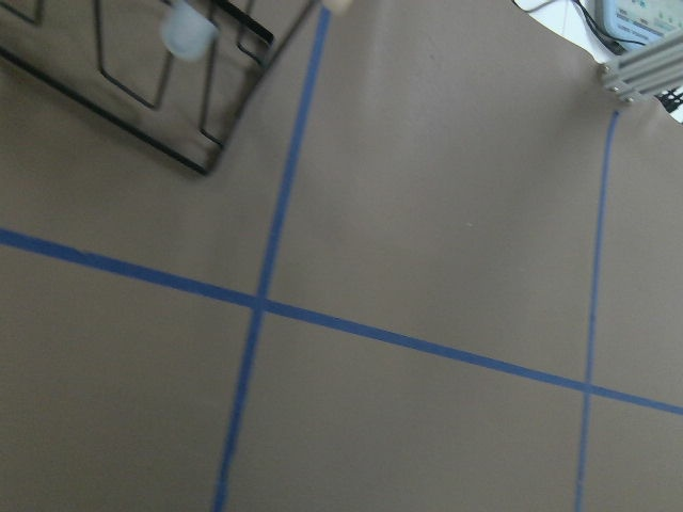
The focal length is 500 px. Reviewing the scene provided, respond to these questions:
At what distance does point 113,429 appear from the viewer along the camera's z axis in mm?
350

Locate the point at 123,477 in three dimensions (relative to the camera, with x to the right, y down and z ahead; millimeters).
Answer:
(-155, 155, 350)

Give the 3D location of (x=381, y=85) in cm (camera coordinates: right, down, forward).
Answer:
(3.8, -16.5, 47.6)

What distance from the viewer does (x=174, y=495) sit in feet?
1.195

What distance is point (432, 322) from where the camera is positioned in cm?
48.1

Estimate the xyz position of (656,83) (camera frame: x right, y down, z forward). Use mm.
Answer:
(388, -215, 606)

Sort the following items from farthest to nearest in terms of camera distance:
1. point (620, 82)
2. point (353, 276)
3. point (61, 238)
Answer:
point (620, 82)
point (353, 276)
point (61, 238)

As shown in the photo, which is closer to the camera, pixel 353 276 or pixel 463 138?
pixel 353 276

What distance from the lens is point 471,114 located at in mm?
524

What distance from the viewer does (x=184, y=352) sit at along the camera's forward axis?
1.233 ft

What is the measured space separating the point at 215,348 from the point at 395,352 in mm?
166

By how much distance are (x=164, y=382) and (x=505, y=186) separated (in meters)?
0.392

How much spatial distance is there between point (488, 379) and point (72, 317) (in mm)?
383

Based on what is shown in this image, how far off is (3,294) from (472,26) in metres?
0.502

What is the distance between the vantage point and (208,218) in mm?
392

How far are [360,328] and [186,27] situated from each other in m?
0.285

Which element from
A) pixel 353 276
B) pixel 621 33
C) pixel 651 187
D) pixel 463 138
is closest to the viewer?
pixel 353 276

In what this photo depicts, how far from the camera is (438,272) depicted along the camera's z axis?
1.603 feet

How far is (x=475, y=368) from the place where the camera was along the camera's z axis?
0.500 metres

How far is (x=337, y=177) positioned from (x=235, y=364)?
0.185 m

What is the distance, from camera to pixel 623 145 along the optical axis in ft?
2.095

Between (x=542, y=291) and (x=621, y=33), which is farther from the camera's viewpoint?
(x=621, y=33)

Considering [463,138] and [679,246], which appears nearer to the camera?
[463,138]
